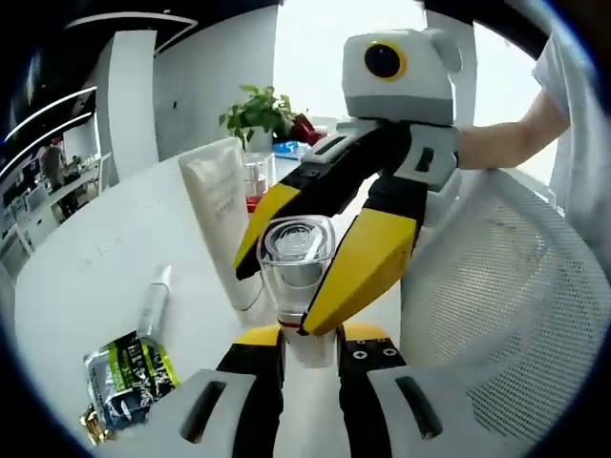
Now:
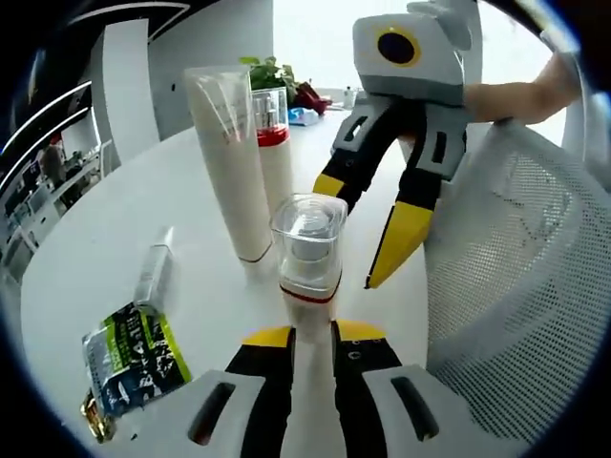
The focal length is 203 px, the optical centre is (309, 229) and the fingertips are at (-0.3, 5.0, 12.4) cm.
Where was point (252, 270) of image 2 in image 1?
[245, 317]
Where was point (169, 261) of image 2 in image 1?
[168, 300]
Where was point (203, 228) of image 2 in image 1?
[199, 269]
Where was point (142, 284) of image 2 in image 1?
[143, 320]
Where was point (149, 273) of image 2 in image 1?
[149, 309]
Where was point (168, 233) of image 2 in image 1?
[166, 271]
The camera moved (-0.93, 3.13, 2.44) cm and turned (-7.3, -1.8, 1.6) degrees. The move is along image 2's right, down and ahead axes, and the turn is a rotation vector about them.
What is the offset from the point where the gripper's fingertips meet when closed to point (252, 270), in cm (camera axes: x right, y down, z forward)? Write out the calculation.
In image 1: (245, 317)
Lens distortion: too large to triangulate
Depth by eye ≈ 18.4 cm
Right of the camera ≈ -5.4 cm
Down from the camera ≈ 3.9 cm
Offset = (right, down, depth) - fingertips = (-5.4, 3.9, 18.4) - (-0.3, 5.0, 12.4) = (-5.1, -1.1, 6.0) cm
Between the fingers? no
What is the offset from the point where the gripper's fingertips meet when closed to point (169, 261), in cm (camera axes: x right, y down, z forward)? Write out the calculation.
In image 1: (168, 300)
Lens distortion: too large to triangulate
Depth by eye ≈ 20.2 cm
Right of the camera ≈ -17.1 cm
Down from the camera ≈ 4.0 cm
Offset = (right, down, depth) - fingertips = (-17.1, 4.0, 20.2) - (-0.3, 5.0, 12.4) = (-16.8, -1.0, 7.8) cm
Between the fingers? no
